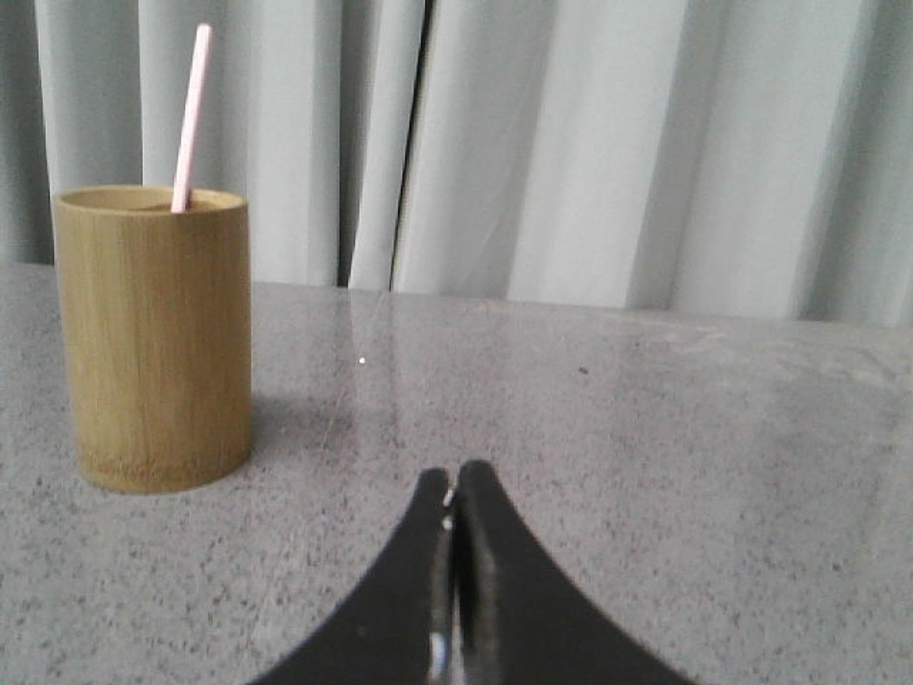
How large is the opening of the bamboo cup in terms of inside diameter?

7.9 cm

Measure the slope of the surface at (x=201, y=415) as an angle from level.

87°

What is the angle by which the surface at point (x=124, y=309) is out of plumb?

1°

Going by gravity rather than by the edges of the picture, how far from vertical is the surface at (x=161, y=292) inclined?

0°

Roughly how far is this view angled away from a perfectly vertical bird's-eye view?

71°

